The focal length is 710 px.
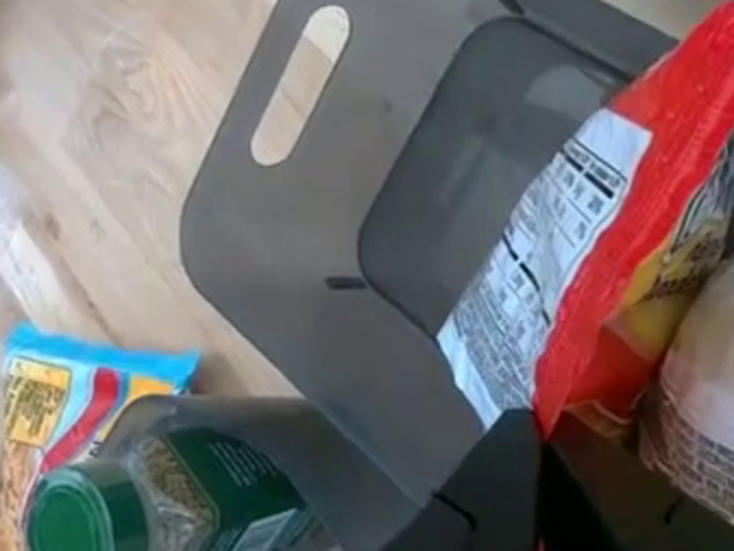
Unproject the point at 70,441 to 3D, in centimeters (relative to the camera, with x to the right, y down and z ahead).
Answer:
(-14.1, 8.0, 35.6)

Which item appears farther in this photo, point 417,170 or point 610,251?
point 417,170

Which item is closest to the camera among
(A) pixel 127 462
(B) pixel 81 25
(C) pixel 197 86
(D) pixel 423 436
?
(A) pixel 127 462

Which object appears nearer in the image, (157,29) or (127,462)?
(127,462)

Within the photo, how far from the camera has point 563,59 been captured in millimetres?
248

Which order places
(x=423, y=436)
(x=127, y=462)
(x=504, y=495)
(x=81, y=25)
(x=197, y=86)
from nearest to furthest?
1. (x=504, y=495)
2. (x=127, y=462)
3. (x=423, y=436)
4. (x=197, y=86)
5. (x=81, y=25)

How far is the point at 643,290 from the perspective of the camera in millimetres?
101

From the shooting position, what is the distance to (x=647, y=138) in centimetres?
9.6

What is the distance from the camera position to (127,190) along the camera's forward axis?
393 mm

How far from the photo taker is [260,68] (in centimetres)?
22.9

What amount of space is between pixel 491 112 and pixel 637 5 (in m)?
0.063

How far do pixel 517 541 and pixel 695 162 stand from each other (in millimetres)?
55

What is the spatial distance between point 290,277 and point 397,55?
0.296 ft

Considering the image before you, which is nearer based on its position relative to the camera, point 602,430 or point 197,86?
point 602,430

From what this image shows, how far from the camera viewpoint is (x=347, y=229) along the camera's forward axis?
29.0 centimetres

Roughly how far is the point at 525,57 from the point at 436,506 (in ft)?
0.719

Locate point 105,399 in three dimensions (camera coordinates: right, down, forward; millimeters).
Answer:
(-125, 61, 357)

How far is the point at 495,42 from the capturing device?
0.869ft

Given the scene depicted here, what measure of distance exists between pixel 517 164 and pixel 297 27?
0.294 ft

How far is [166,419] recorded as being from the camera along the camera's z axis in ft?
0.830

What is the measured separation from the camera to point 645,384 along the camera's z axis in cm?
12.0

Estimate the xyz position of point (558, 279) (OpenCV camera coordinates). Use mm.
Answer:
(29, 1, 102)

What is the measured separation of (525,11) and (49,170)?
30.1 centimetres
